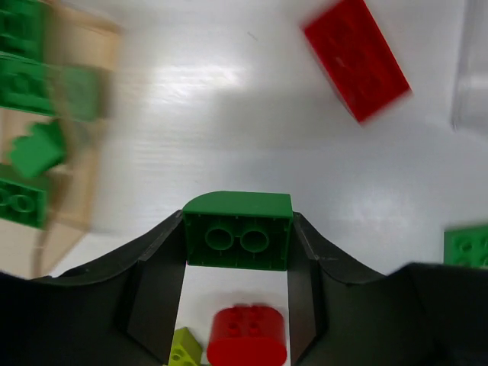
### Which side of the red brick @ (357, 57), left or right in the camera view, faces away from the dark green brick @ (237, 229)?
right

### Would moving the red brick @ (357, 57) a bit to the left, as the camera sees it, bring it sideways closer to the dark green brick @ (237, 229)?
yes

